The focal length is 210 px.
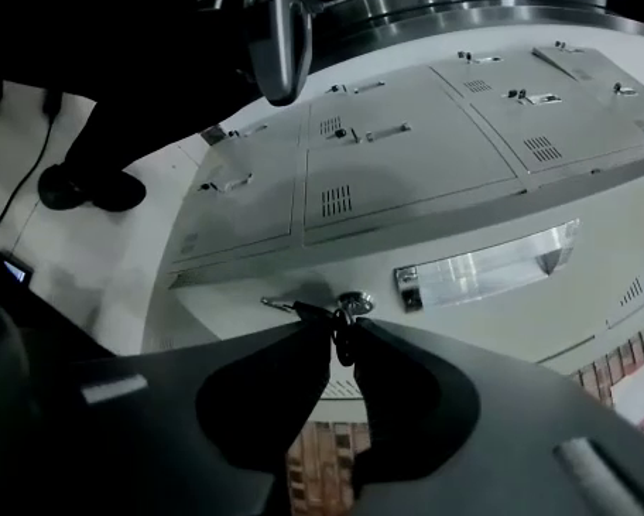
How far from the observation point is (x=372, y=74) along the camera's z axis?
0.579m

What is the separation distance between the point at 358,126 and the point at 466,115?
0.282 meters

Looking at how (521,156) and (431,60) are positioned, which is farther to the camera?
(431,60)

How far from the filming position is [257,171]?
22.94 inches

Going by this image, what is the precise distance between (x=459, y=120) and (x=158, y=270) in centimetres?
93.4

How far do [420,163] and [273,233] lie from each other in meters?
0.341

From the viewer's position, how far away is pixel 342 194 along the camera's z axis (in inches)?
16.53

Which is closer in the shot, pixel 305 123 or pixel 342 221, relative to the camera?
pixel 342 221

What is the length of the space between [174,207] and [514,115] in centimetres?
106.9

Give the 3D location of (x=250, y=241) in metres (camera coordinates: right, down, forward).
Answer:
(-0.161, -0.035, 0.472)

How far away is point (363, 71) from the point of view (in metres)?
0.574

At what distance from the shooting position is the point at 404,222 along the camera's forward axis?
33.9 centimetres

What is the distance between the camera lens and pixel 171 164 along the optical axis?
2.263 ft

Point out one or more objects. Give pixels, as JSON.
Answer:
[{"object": "recessed handle", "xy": [487, 267]}, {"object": "key", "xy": [314, 310]}]

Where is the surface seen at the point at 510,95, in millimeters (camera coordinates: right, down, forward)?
(475, -398, 318)

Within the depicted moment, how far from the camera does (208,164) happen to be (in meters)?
0.764

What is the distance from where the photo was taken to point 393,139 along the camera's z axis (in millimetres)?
426
